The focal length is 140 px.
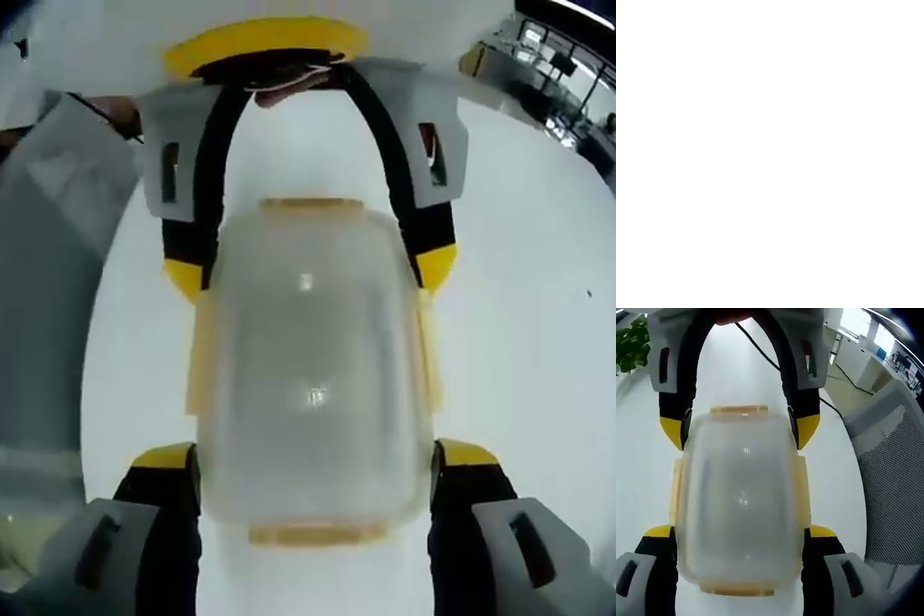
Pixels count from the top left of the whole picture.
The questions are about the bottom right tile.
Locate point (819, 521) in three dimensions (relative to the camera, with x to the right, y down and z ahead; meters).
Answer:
(0.073, 0.083, 0.171)

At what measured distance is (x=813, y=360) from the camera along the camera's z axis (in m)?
0.069

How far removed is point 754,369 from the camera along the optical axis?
283 mm

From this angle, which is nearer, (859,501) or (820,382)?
(820,382)

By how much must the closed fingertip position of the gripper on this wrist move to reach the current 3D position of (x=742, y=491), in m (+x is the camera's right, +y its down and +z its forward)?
(-0.004, -0.021, 0.019)

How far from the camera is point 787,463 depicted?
0.526 feet

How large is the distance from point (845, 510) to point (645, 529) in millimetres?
316

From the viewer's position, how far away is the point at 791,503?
14.2 cm

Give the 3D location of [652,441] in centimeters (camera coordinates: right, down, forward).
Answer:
(-21.2, -4.0, 17.9)

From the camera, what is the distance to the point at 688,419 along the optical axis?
0.338ft

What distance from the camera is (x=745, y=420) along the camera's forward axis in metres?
0.174

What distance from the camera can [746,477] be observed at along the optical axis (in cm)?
14.7

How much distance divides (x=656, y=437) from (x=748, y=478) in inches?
7.83

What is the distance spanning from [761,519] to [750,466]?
0.197ft

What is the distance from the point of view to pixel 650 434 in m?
0.184

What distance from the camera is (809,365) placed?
0.074 metres

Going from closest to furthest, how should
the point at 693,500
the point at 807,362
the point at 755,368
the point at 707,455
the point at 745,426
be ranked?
the point at 807,362 < the point at 693,500 < the point at 707,455 < the point at 745,426 < the point at 755,368

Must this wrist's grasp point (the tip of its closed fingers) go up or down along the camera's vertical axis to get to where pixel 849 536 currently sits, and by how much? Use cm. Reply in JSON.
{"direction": "down", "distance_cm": 6.2}

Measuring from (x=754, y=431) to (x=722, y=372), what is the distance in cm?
22.5

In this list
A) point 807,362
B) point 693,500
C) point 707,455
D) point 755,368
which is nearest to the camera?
point 807,362

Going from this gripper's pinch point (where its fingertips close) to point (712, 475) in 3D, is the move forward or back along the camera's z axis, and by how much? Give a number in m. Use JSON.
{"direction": "forward", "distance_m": 0.021}

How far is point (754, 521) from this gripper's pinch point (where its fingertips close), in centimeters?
1.7

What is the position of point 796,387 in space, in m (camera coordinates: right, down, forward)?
(0.021, -0.053, 0.087)

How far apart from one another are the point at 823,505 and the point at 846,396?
2.034m

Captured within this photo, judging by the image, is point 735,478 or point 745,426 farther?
point 745,426

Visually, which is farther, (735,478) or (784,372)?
(735,478)

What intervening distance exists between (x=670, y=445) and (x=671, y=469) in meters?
0.045
